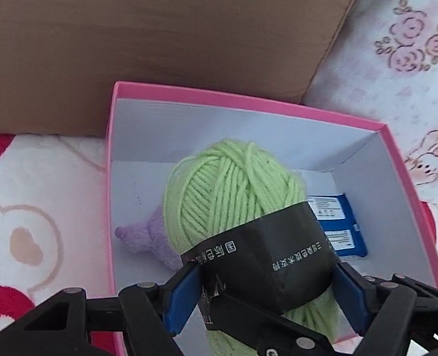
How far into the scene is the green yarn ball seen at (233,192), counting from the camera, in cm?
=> About 14.7 centimeters.
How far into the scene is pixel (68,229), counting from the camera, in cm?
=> About 28.3 centimeters.
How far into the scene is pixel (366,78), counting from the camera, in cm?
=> About 32.5 centimeters.
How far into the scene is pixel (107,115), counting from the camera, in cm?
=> About 30.4 centimeters.
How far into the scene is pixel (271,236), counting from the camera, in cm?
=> About 13.5 centimeters.
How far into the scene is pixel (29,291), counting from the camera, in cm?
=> About 24.4 centimeters.
